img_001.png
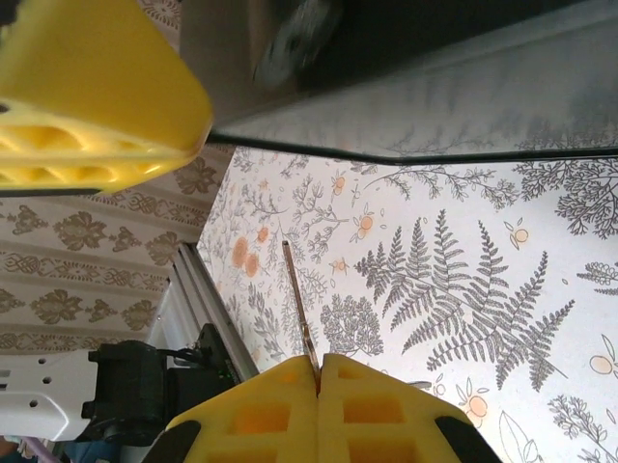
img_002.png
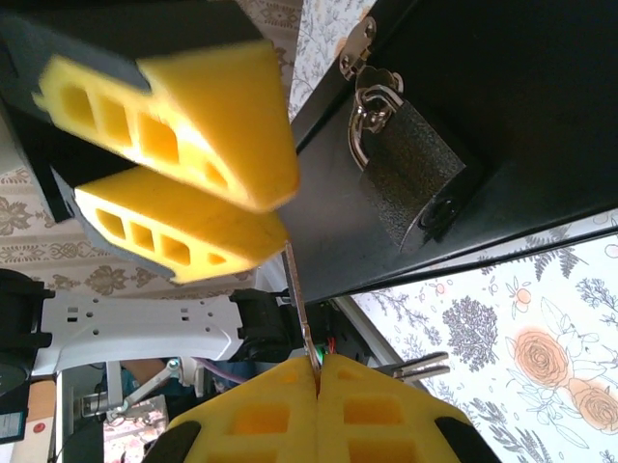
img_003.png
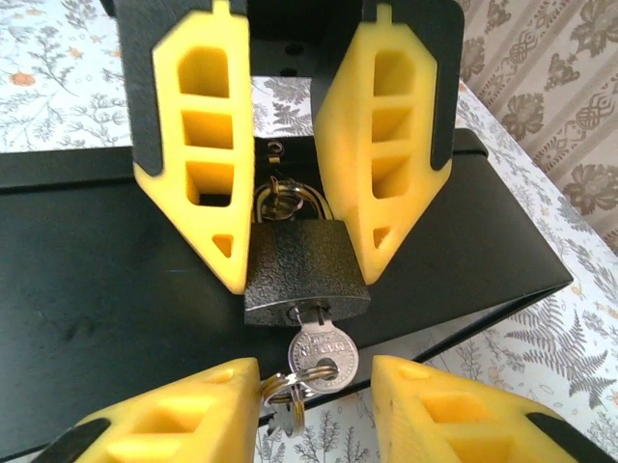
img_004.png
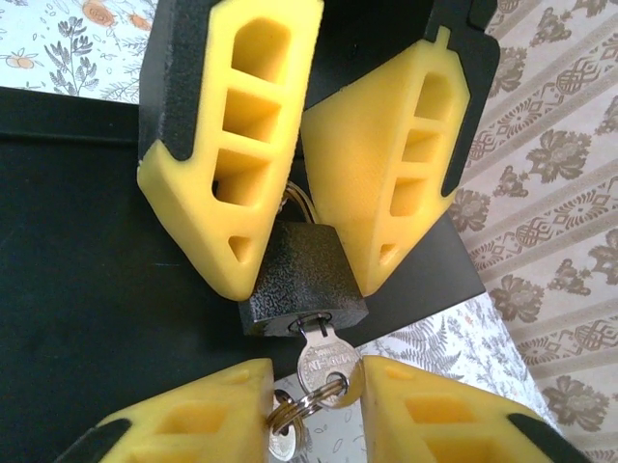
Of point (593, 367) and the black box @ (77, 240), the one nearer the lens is the black box @ (77, 240).
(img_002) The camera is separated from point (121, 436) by 356.1 centimetres.
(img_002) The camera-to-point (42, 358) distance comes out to 31.9 centimetres.
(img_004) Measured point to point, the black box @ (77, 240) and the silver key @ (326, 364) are 6.6 centimetres apart.
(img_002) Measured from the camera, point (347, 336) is 48.3 centimetres away.
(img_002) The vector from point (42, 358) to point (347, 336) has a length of 32.2 centimetres.
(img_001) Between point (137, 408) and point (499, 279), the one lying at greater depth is point (137, 408).
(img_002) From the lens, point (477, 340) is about 31.0 centimetres away.
